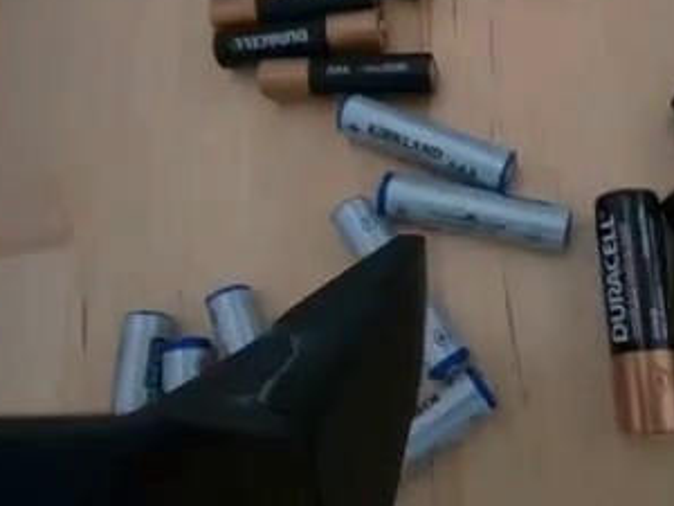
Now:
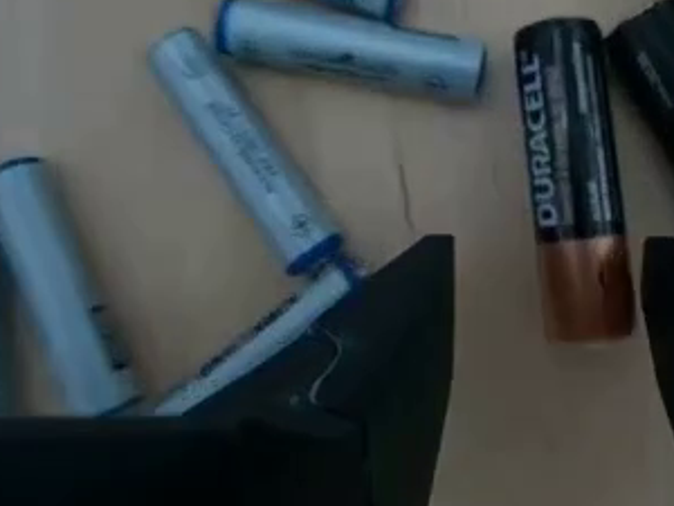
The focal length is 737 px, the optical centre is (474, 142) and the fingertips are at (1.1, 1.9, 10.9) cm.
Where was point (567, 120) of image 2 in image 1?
[634, 262]
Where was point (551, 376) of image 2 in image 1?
[623, 468]
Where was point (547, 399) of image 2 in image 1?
[621, 484]
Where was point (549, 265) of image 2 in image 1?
[620, 372]
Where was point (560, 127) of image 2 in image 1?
[630, 267]
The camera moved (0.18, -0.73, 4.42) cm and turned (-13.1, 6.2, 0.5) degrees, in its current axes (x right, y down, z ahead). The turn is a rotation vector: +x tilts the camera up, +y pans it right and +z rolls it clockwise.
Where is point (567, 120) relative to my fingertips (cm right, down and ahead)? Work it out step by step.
Same point in image 1: (634, 262)
Lens distortion: small
Without the rotation = (634, 262) rotated by (13.1, -6.2, -0.5) degrees = (551, 91)
Disparity in y = 91 - 120 = -29 px
Pixels from centre = 91 - 142 = -51 px
Depth = (focal length × move down - pixels from centre × move ahead) / disparity = (737 × (-0.73) - (-51) × 4.42) / (-29) = (-538.01 - (-225.42)) / (-29) = -312.59 / (-29) = 10.8 cm
Right of the camera = (x - centre x) × depth / focal length = (567 - 474) × 10.8 / 737 = 1.4 cm
Down from the camera = (y - centre y) × depth / focal length = (120 - 142) × 10.8 / 737 = -0.3 cm
Offset = (right, down, depth) - fingertips = (1.4, -0.3, 10.8) - (1.1, 1.9, 10.9) = (0.3, -2.2, -0.1) cm
Would closing now pinch that exact spot? no
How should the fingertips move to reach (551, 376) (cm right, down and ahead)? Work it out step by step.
Same point in image 1: (623, 468)
Lens distortion: small
Without the rotation = (623, 468) rotated by (13.1, -6.2, -0.5) degrees = (536, 278)
Disparity in y = 278 - 376 = -98 px
Pixels from centre = 278 - 142 = 136 px
Depth = (focal length × move down - pixels from centre × move ahead) / disparity = (737 × (-0.73) - 136 × 4.42) / (-98) = (-538.01 - 601.12) / (-98) = -1139.13 / (-98) = 11.6 cm
Right of the camera = (x - centre x) × depth / focal length = (551 - 474) × 11.6 / 737 = 1.2 cm
Down from the camera = (y - centre y) × depth / focal length = (376 - 142) × 11.6 / 737 = 3.7 cm
Offset = (right, down, depth) - fingertips = (1.2, 3.7, 11.6) - (1.1, 1.9, 10.9) = (0.1, 1.8, 0.7) cm
Would closing now pinch that exact spot? no
